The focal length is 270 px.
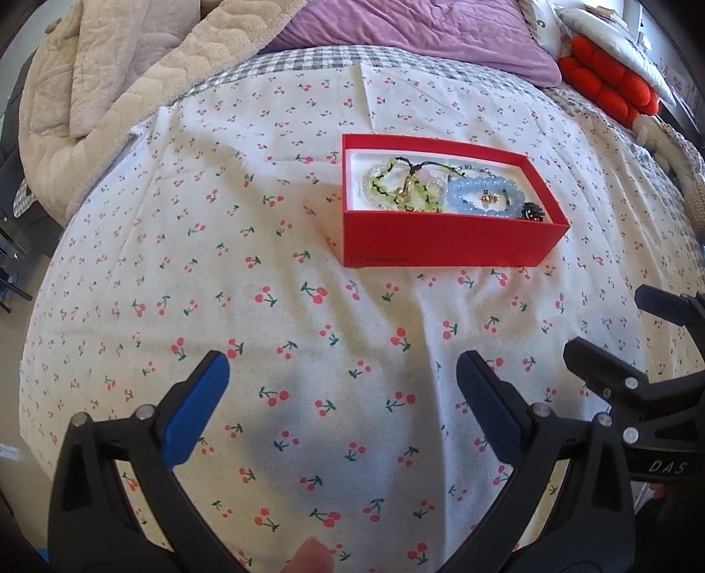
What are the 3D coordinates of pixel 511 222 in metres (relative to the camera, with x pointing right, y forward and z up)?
(0.114, 0.153, 0.037)

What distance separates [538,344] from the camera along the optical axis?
0.161 m

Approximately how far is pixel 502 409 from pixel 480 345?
0.111 meters

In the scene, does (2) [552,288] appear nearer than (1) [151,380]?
No

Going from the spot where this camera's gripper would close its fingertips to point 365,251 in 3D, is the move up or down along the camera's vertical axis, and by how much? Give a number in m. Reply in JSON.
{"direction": "up", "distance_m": 0.053}

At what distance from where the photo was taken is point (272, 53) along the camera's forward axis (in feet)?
1.332

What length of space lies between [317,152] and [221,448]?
0.895 ft

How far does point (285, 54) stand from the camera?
36.8 cm

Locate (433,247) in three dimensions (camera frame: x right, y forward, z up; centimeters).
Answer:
(6.3, 17.8, 2.1)

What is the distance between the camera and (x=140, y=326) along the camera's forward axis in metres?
0.177

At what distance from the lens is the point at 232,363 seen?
0.534 feet

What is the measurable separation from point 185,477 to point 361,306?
0.569 feet

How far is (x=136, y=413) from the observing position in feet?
0.198

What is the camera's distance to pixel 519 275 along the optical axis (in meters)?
0.192

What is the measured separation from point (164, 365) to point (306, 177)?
0.203 meters

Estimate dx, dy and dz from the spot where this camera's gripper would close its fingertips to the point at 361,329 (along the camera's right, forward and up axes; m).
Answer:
(0.013, 0.044, 0.001)

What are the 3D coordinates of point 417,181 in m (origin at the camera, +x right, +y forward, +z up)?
(0.058, 0.193, 0.074)

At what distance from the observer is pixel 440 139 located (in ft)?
0.646

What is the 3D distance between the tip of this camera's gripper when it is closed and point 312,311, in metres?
0.054

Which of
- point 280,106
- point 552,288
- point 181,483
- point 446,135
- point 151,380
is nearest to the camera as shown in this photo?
point 181,483

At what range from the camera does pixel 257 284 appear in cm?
18.9

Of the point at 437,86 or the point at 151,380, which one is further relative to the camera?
the point at 437,86

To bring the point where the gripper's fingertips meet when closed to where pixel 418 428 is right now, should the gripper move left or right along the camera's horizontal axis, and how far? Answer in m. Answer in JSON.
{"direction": "right", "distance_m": 0.048}

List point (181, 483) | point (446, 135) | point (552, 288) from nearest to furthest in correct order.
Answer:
1. point (181, 483)
2. point (552, 288)
3. point (446, 135)

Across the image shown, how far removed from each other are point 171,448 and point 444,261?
0.197 metres

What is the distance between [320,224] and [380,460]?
17.8 centimetres
